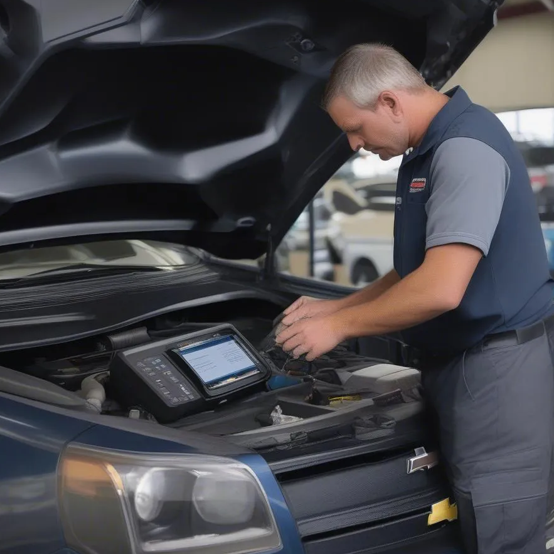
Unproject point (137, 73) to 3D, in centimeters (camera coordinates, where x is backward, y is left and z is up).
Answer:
(-197, 34, 49)

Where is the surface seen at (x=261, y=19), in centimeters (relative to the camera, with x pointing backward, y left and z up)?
(-195, 4, 61)

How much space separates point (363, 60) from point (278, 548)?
35.4 inches

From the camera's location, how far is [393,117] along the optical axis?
156 centimetres

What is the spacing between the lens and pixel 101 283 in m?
2.39

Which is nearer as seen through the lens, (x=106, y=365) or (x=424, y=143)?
(x=424, y=143)

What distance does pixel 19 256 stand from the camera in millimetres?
2356

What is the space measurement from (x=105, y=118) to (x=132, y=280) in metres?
0.56

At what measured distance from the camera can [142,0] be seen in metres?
1.65

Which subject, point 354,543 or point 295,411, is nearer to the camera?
point 354,543

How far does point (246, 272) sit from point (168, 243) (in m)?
0.29

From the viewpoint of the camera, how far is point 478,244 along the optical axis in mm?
1392

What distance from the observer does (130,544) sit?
1.25 m

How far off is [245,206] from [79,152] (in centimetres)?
63

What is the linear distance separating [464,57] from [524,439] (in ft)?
3.53

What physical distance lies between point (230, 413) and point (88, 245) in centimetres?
100

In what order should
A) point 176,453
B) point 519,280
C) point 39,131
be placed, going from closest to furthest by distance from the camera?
point 176,453, point 519,280, point 39,131

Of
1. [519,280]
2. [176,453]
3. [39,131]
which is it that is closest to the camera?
[176,453]

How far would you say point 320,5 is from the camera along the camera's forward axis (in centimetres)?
198

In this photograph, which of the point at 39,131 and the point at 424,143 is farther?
the point at 39,131

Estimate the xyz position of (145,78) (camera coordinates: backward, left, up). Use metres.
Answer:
(-2.01, 0.32, 0.49)

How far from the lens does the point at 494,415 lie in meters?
1.55

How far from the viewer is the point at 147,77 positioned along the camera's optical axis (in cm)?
202
